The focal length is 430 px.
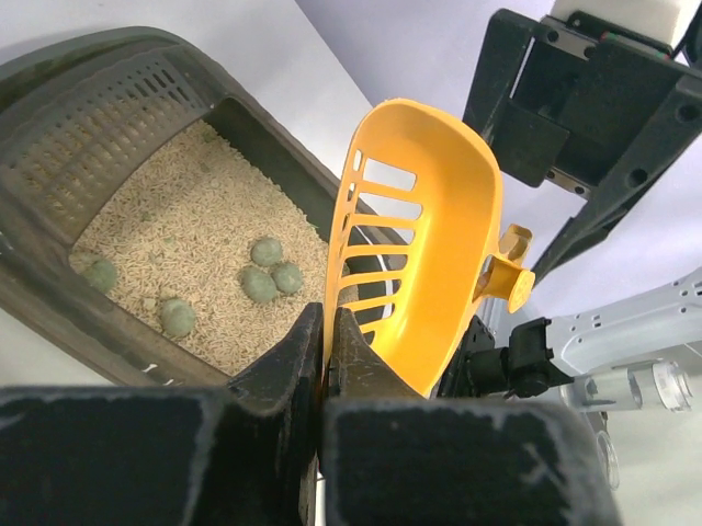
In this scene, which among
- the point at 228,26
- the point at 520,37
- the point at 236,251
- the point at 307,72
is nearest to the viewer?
the point at 520,37

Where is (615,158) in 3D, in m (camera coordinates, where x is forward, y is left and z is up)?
(0.222, -0.139, 0.056)

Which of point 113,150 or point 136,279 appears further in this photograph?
point 136,279

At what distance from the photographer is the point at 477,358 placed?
2.060 ft

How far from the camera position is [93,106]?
0.284 metres

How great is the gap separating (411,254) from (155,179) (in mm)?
256

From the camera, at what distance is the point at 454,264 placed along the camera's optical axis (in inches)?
8.10

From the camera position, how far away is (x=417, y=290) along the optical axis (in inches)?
8.32

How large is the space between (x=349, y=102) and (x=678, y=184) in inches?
20.31

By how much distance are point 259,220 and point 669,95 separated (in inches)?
13.08

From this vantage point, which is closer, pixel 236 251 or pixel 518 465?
pixel 518 465

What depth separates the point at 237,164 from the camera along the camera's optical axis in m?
0.430

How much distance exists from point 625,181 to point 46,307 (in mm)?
318

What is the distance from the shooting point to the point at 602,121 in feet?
0.704

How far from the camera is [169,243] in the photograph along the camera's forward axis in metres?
0.364

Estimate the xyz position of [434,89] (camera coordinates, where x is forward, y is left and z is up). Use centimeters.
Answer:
(68.3, -13.6, 28.2)

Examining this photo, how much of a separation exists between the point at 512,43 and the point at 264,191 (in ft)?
0.931

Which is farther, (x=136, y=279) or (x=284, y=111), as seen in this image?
(x=284, y=111)

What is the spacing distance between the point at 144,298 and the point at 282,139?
0.641ft

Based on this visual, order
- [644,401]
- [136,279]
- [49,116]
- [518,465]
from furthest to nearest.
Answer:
[644,401] > [136,279] > [49,116] > [518,465]

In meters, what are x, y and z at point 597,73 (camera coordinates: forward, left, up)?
(0.205, -0.120, 0.093)

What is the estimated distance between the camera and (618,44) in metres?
0.195

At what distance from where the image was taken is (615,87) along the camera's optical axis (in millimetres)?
203
